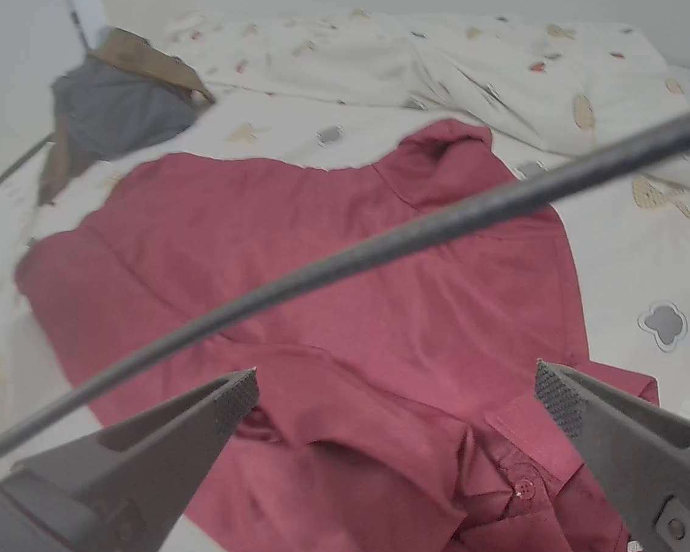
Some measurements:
- the surface at (x=305, y=87) z-depth: 561 mm.
- the surface at (x=345, y=148) z distance from camera: 404 mm.
- the surface at (x=243, y=162) rearward offset from the surface at (x=578, y=253): 166 mm.
- the surface at (x=526, y=451) range from camera: 138 mm.
- estimated 3D distance, the surface at (x=243, y=162) to the surface at (x=124, y=58): 394 mm.
- 3D distance between the surface at (x=305, y=87) and the surface at (x=486, y=94): 368 mm.
- distance camera to the surface at (x=486, y=94): 358 mm.
